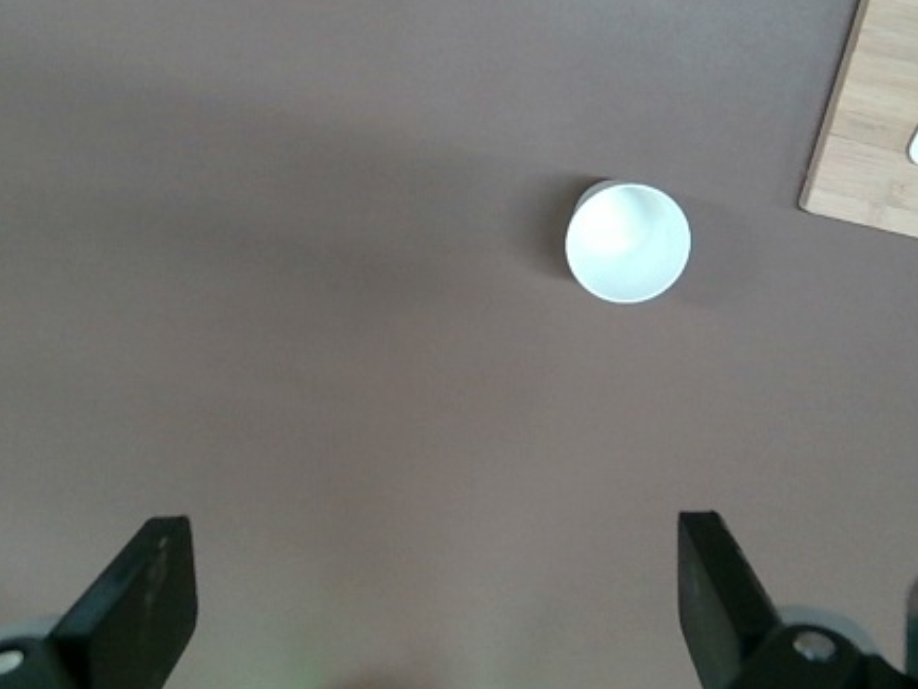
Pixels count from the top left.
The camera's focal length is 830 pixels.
| the white cup near x=627, y=239 distance from fingertips (centimeters) | 43.9 |
